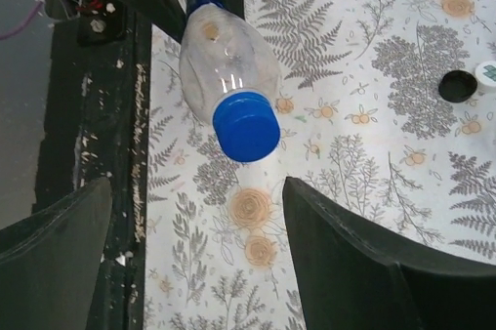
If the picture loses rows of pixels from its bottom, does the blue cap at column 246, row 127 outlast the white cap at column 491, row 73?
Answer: no
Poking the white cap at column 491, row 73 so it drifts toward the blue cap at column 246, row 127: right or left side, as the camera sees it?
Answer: right
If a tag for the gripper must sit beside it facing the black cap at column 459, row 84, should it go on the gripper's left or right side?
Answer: right
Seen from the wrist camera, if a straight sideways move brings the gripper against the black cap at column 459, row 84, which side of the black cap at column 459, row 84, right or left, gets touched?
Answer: left
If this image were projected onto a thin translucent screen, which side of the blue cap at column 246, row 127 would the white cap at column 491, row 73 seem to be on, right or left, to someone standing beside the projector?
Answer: right
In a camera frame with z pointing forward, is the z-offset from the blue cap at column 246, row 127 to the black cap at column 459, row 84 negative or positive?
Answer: positive
